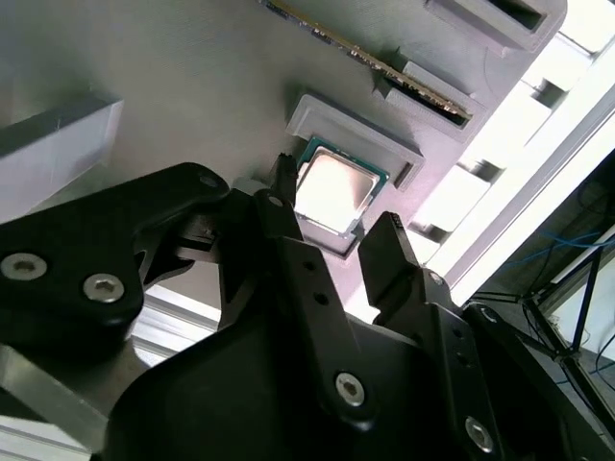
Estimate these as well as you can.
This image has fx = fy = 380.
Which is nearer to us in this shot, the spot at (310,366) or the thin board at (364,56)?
The spot at (310,366), I think.

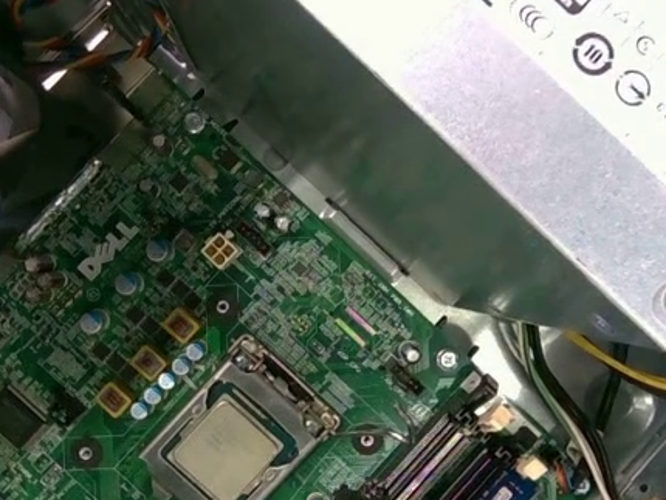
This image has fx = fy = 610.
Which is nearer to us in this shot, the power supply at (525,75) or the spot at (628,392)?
The power supply at (525,75), I think.

